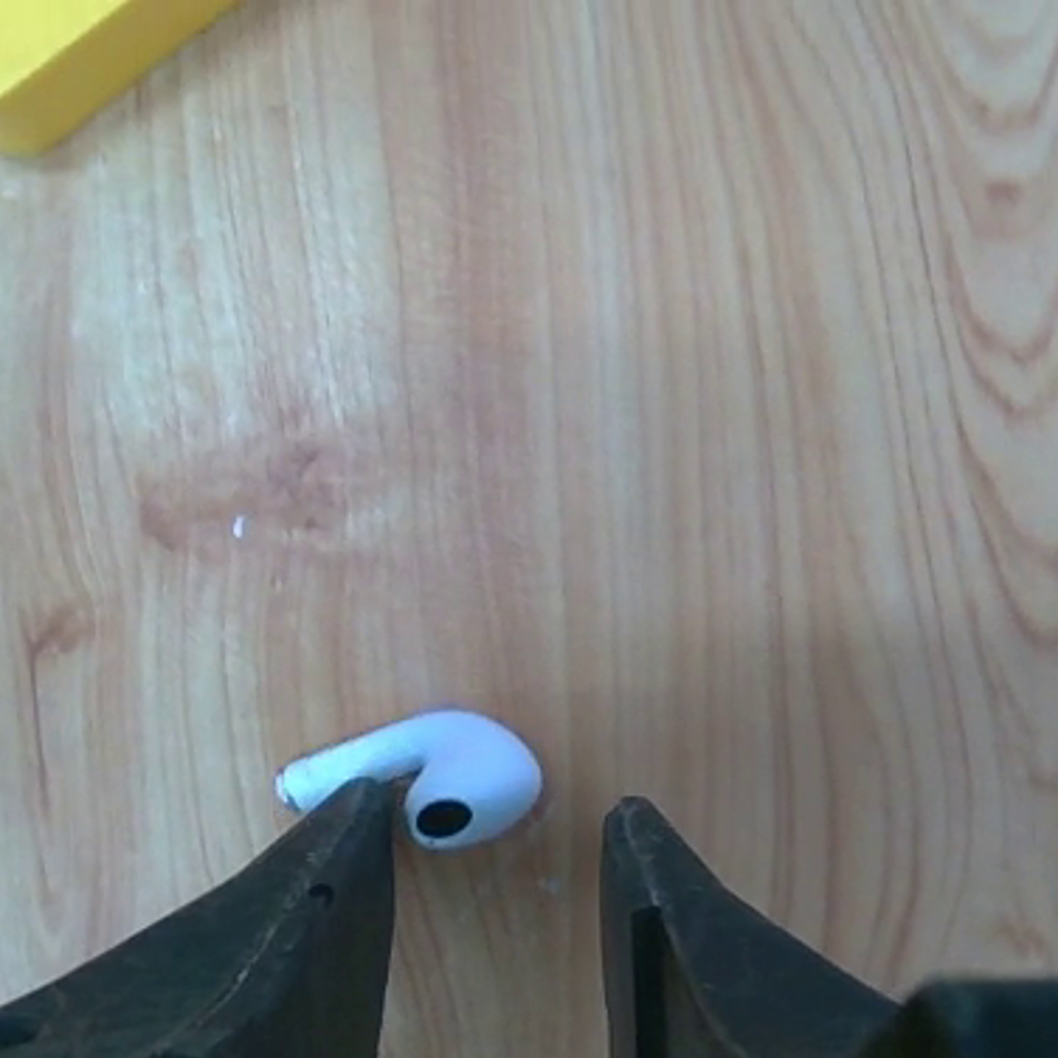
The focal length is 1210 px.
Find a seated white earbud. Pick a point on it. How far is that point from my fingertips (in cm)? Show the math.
Where the fingertips would meet: at (493, 815), depth ≈ 14.9 cm
Seated white earbud: at (468, 761), depth ≈ 15.0 cm
Ahead = object depth - fingertip depth = 15.0 - 14.9 = 0.1 cm
Right of the fingertips ≈ -0.3 cm
Down from the fingertips ≈ -0.6 cm
Distance = √(ahead² + right² + down²) = √(0.1² + (-0.3)² + (-0.6)²) = 0.7 cm
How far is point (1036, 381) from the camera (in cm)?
15.2
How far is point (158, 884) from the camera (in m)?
0.153
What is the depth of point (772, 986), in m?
0.084
